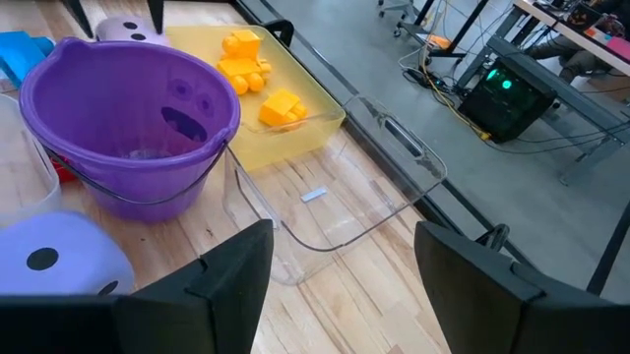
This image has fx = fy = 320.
Input: Quick one, camera's view: which side of the purple cup is closer to the gripper, left or right?
A: right B: left
Output: A: right
Input: If only the left half of the picture were kept, would the purple cup be cropped out?
A: no B: yes
Output: A: no
Input: When painting this scene from back to front, would the purple cup be painted after the purple die at (x=62, y=259)?
A: yes B: no
Output: B: no
